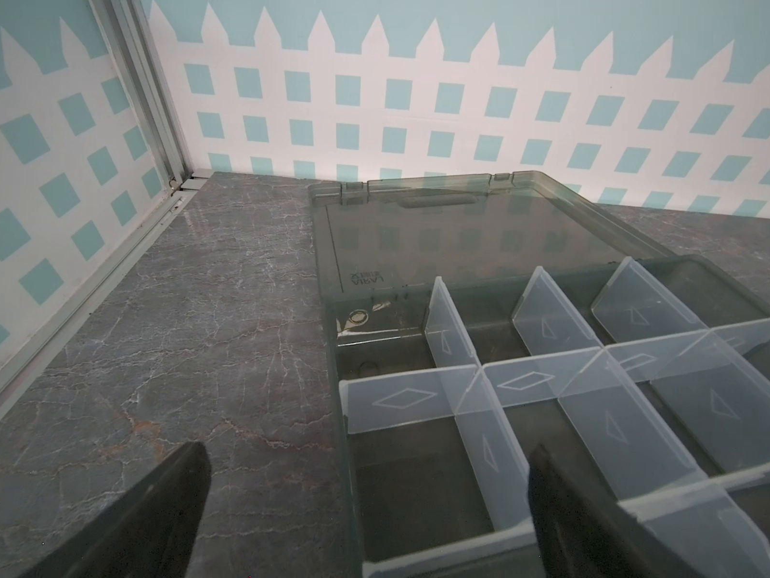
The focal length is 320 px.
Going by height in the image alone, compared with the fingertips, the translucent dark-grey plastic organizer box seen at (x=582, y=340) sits higher.
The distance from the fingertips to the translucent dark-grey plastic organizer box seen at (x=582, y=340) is 0.160 meters.
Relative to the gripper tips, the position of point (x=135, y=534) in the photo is lower.
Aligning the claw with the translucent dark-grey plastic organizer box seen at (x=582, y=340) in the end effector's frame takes 0.129 meters right and 0.027 meters down.
